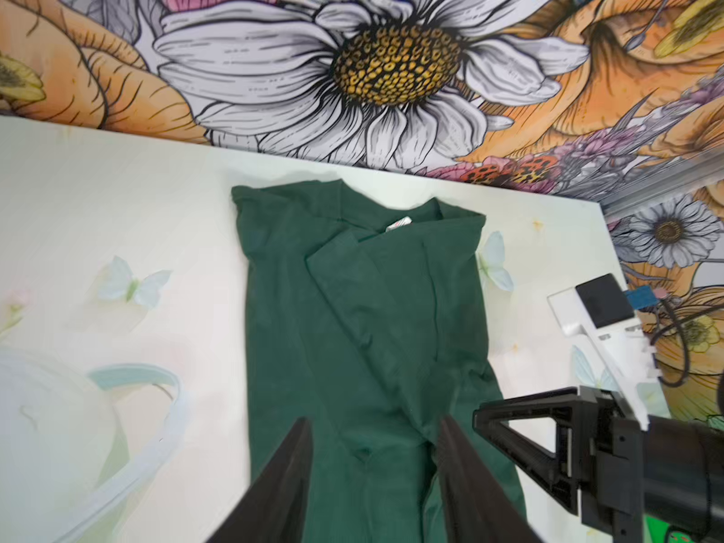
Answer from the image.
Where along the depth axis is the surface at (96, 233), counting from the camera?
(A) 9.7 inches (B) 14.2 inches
A
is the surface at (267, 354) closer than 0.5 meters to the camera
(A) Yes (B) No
A
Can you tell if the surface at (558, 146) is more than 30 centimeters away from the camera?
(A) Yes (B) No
A
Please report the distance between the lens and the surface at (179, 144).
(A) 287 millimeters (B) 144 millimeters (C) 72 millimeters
A
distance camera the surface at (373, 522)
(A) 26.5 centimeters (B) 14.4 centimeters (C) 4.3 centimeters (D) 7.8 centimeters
A
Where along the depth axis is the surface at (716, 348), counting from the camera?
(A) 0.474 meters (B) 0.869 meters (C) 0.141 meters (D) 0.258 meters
A
